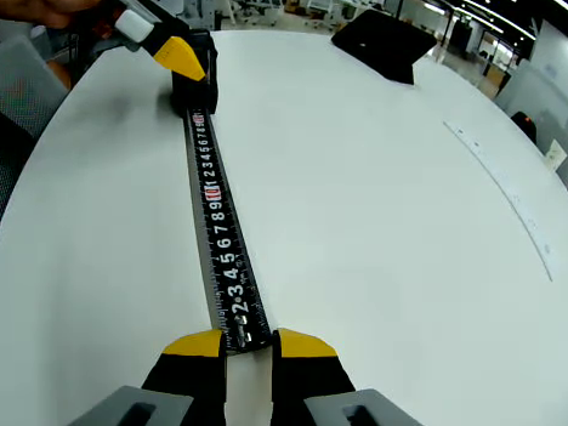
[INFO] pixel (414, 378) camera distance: 12.2 cm.
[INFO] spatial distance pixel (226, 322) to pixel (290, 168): 13.5 cm.
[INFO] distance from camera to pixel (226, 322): 11.1 cm.
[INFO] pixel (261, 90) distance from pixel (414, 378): 31.9 cm.
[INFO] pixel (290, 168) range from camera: 20.8 cm.
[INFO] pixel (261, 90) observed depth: 28.6 cm.
